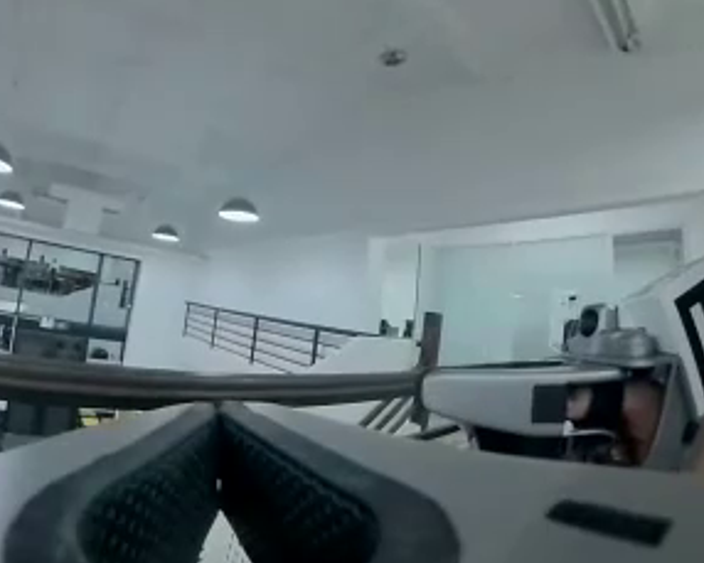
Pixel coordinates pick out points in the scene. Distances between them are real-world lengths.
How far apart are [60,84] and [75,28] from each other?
0.89m

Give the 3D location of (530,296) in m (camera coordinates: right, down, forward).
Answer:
(2.254, 0.224, 4.919)

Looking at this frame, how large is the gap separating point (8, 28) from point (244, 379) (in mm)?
3602

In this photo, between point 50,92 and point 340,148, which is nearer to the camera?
point 50,92

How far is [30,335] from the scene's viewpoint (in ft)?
15.55

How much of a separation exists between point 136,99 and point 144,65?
0.56 m

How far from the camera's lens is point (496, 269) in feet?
17.15

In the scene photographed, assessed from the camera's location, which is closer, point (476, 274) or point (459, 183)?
point (459, 183)

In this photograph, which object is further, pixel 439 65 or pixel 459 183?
pixel 459 183

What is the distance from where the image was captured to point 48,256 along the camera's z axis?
4789 millimetres

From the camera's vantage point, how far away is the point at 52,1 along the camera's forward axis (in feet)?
5.57

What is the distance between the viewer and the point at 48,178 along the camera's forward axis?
423.7 cm

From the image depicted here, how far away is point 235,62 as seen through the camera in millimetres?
2822

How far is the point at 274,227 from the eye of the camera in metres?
5.97

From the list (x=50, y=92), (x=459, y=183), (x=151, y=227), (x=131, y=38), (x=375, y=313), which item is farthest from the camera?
(x=151, y=227)

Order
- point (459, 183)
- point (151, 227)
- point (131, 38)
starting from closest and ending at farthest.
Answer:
point (131, 38), point (459, 183), point (151, 227)

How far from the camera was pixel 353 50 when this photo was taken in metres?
2.87

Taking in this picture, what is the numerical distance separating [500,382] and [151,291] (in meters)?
6.53

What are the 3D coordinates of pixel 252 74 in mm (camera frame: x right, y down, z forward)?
(-814, -1904, 3009)

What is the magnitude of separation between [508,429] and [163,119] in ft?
14.05

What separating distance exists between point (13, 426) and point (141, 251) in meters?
4.04

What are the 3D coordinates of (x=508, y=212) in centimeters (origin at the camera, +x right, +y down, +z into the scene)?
(161.3, -65.0, 391.6)

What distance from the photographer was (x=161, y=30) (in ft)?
7.61
